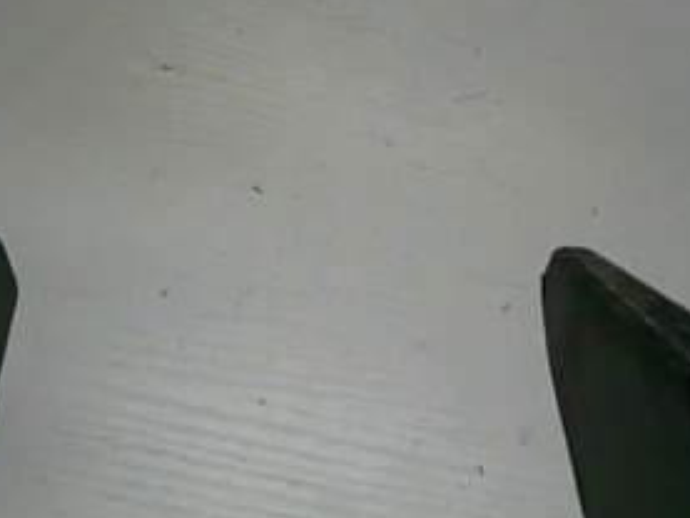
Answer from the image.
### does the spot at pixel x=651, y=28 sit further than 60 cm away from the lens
no

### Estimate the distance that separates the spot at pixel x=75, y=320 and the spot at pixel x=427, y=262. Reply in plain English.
A string stretched from the spot at pixel x=75, y=320 to the spot at pixel x=427, y=262 would measure 11.5 cm.

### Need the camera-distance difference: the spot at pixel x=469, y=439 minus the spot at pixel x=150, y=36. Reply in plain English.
The distance from the camera to the spot at pixel x=469, y=439 exceeds that to the spot at pixel x=150, y=36 by 4.5 cm.

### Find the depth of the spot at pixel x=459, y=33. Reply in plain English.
The spot at pixel x=459, y=33 appears at a camera distance of 32.3 cm.

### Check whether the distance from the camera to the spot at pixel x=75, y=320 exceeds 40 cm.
no

